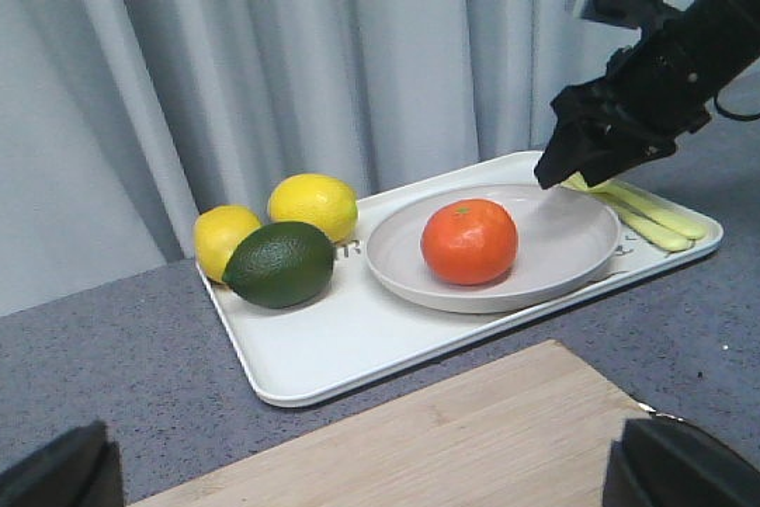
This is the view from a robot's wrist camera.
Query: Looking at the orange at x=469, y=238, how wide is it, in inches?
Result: Looks like 2.8 inches.
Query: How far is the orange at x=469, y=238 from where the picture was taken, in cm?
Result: Approximately 49.1 centimeters.
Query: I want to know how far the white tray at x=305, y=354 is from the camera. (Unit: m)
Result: I'd say 0.485 meters.
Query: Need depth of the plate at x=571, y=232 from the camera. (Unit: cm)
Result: About 57.5 centimeters.
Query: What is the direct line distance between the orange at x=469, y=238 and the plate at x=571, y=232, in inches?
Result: Straight line: 5.1 inches.
